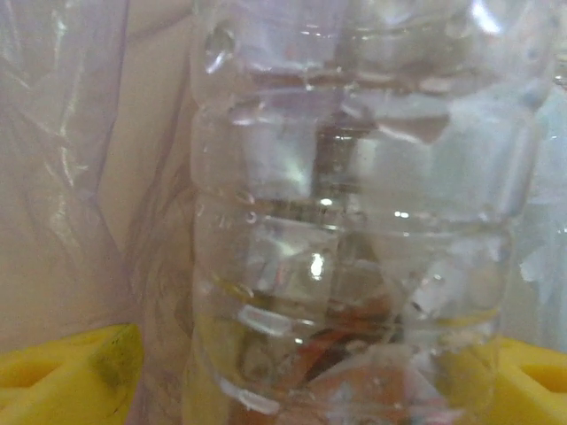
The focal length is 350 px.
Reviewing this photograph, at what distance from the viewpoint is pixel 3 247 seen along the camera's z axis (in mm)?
155
